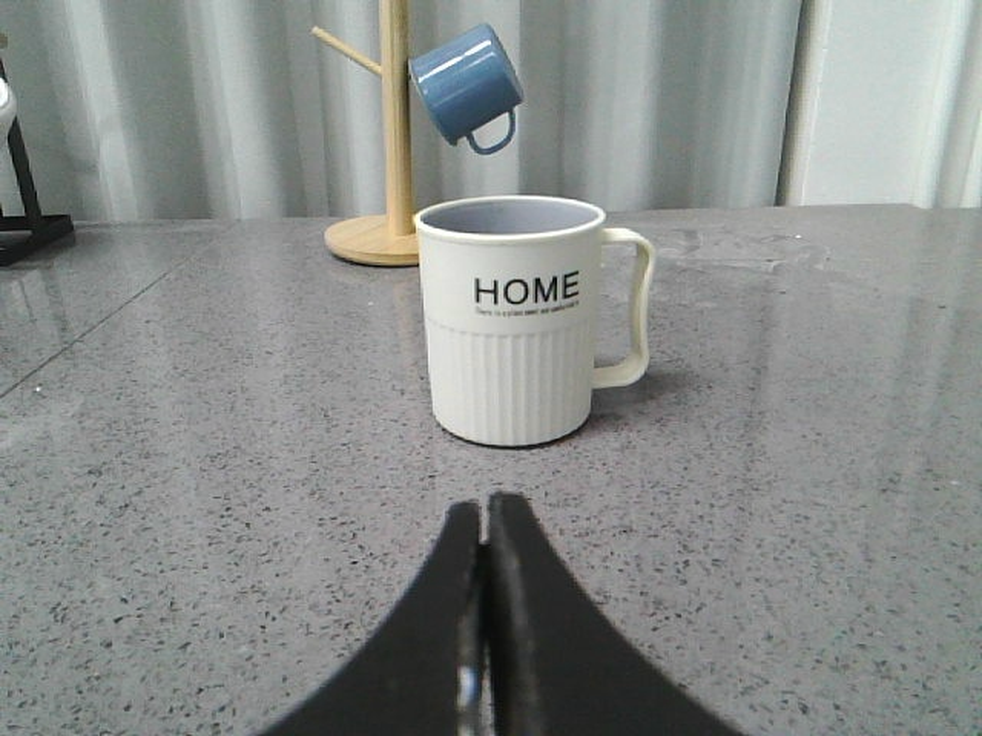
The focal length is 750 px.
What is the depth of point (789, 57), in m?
0.730
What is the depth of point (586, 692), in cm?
6.6
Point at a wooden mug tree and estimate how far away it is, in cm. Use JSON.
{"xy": [395, 140], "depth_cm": 60.9}
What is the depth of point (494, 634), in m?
0.090
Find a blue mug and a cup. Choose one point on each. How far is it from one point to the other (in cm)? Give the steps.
Blue mug: at (464, 89), depth ≈ 56.9 cm
Cup: at (511, 322), depth ≈ 30.6 cm
Gap in the image plane ≈ 18.6 cm
Depth gap = 56.9 − 30.6 = 26.3 cm
Straight-line distance = √(gap in the image plane² + depth gap²) = √(18.6² + 26.3²) = 32.2 cm
